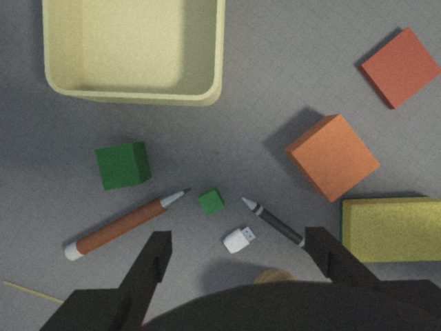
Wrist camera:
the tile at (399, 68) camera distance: 10.1 inches
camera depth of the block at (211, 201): 10.6 inches
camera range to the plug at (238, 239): 11.1 inches
